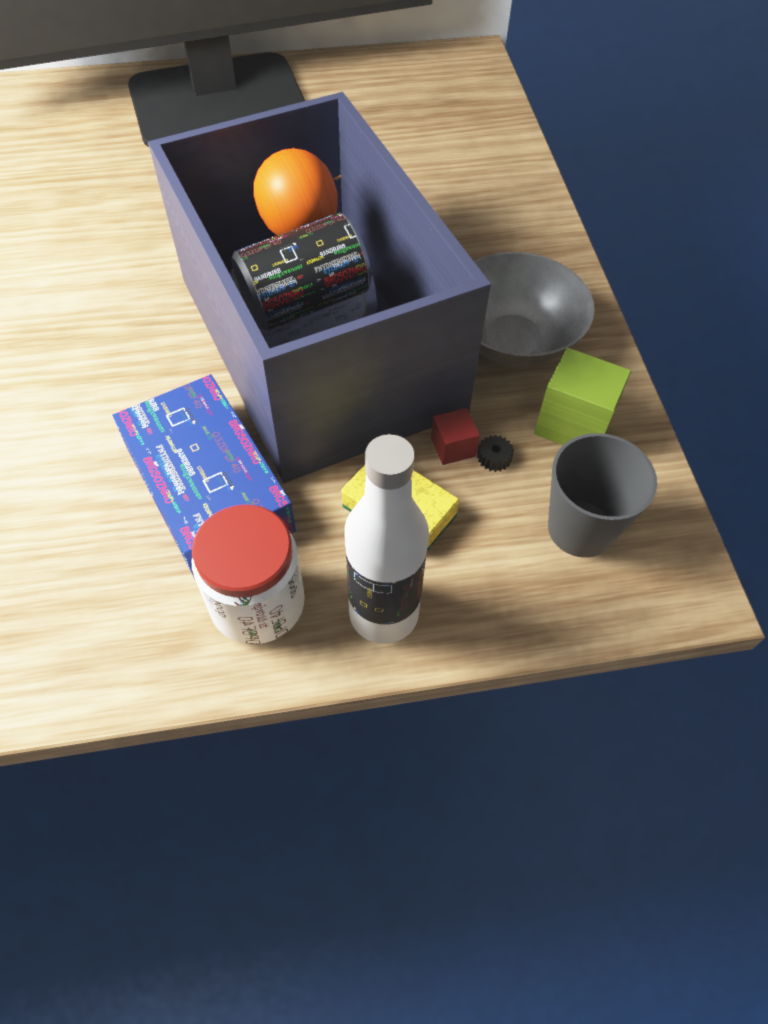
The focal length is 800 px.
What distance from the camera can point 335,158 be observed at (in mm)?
845

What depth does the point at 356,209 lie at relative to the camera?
859 mm

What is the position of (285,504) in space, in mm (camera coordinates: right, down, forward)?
(-84, -6, 684)

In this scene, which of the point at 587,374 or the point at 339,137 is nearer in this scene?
the point at 587,374

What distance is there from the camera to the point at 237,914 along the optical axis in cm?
126.8

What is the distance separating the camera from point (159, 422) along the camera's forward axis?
0.728m

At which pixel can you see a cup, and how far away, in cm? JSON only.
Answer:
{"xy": [598, 489], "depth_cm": 72.7}

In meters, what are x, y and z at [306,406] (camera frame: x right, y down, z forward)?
(-0.066, -0.090, 0.678)

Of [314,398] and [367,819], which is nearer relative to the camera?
[314,398]

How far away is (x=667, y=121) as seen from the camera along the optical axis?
94.33 inches

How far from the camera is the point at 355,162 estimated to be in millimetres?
811

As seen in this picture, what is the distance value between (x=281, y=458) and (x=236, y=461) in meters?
0.041

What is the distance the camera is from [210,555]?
59.9cm

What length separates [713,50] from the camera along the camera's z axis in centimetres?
260.4

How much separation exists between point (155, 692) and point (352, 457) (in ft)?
0.922

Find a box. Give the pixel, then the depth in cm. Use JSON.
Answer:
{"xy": [580, 397], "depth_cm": 72.2}

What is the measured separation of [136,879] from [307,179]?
3.647 feet

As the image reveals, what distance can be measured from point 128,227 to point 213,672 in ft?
1.866

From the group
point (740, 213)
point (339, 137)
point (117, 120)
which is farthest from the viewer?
point (740, 213)
